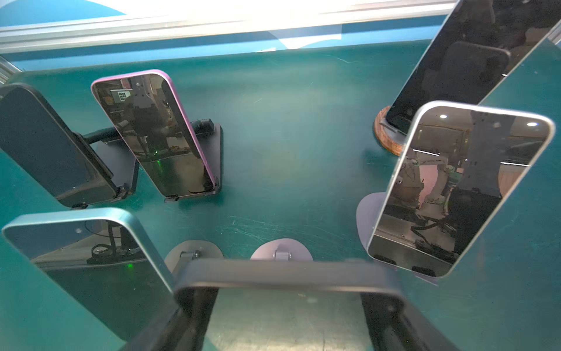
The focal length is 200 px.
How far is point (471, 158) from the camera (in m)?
0.136
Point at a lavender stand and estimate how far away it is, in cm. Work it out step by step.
Position in the image: (280, 247)
Edges: (256, 249), (308, 250)
Apparent size = √((308 − 256)² + (250 − 249)²) = 52 px
True size ≈ 6.4 cm
Depth = focal length × true size ÷ apparent size = 200 × 6.4 ÷ 52 = 24.6 cm
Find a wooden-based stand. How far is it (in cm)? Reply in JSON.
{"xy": [383, 134], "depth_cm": 29.5}
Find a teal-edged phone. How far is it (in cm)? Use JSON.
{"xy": [91, 267], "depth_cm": 12.2}
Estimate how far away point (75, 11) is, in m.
0.376
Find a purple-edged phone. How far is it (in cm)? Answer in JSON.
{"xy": [152, 134], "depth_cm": 21.5}
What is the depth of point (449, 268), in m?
0.175
